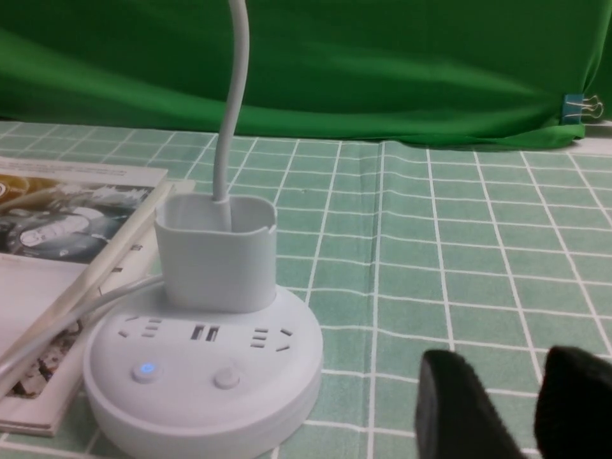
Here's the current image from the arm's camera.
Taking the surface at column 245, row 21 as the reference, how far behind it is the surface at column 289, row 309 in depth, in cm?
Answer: ~5.3 cm
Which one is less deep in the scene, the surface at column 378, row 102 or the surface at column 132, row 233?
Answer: The surface at column 132, row 233
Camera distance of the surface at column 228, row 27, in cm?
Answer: ~62.4 cm
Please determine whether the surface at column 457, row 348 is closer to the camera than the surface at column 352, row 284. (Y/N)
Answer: Y
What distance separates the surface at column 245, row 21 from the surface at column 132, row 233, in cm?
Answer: ~19.4 cm
